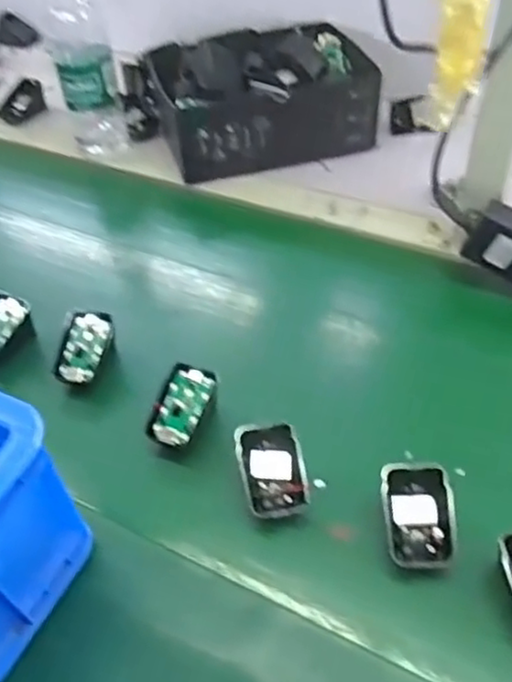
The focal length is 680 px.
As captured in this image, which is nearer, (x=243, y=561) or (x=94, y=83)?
(x=243, y=561)

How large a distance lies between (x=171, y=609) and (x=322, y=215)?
17.89 inches

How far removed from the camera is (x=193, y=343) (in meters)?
0.702

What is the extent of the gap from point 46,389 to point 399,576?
1.118 feet

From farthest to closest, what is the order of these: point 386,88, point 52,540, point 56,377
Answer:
point 386,88 > point 56,377 > point 52,540

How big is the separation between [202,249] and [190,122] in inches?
5.90

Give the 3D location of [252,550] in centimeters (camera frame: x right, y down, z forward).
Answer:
(-0.3, 15.2, 47.8)

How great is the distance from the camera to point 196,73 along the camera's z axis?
2.710 feet

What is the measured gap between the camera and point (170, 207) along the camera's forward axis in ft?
2.734

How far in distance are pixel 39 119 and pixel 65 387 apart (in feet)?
1.618

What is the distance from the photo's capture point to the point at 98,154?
89.1 cm

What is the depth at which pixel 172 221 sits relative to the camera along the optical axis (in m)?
0.845

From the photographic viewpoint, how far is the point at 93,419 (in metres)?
0.608

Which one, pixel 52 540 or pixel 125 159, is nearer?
pixel 52 540

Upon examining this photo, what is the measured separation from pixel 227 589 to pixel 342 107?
0.563m

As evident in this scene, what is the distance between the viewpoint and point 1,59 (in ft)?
3.698

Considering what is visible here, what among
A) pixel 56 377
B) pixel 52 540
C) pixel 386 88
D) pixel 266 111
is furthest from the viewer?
pixel 386 88

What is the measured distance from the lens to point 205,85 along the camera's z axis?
828 mm

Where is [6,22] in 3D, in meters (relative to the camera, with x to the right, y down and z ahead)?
(-0.406, -0.514, 1.135)

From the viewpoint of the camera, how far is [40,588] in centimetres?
43.3

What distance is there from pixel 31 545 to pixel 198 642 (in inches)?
5.02

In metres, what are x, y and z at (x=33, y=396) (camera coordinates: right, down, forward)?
(-0.200, 0.051, 0.598)

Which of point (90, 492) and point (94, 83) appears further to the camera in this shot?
point (94, 83)
